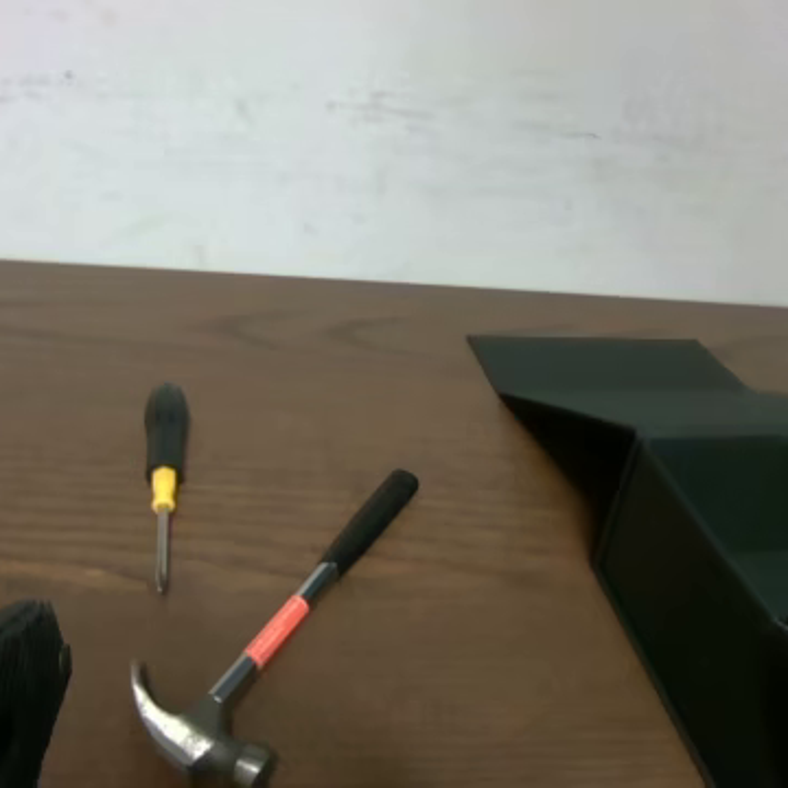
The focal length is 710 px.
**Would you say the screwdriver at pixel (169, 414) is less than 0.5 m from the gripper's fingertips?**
yes

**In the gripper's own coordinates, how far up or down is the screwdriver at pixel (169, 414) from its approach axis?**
0.113 m down

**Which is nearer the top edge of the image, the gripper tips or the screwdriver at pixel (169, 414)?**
the screwdriver at pixel (169, 414)

